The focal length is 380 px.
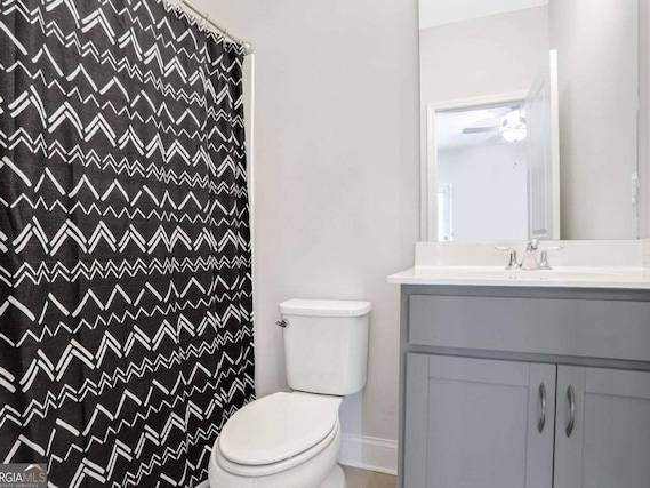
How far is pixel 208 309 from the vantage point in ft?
5.59

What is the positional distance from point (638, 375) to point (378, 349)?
999 mm

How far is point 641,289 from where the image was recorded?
918 millimetres

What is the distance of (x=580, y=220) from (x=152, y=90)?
5.68ft

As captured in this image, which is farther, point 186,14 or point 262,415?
point 186,14

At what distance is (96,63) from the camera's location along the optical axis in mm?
1281

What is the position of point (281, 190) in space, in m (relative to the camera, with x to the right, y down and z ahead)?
(-0.22, -0.27, 1.93)

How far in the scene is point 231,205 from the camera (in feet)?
6.06

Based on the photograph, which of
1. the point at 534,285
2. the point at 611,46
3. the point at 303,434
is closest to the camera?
the point at 534,285

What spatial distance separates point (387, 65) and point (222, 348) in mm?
1496

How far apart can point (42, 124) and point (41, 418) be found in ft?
2.73

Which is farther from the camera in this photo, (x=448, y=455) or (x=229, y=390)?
(x=229, y=390)

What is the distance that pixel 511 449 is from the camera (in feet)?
3.35

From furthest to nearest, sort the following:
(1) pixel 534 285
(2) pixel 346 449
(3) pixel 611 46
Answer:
1. (2) pixel 346 449
2. (3) pixel 611 46
3. (1) pixel 534 285

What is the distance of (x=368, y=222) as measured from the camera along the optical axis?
177 centimetres

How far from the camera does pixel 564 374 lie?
0.98m

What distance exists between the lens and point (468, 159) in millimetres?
1581

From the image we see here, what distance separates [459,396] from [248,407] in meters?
0.77

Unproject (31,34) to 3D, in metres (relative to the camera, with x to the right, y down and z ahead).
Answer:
(-0.82, -0.58, 1.10)

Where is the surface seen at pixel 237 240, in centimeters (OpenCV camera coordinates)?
(-42, -2, 188)

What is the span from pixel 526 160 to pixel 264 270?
51.2 inches

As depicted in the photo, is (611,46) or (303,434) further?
(611,46)

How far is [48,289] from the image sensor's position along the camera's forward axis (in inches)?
44.6
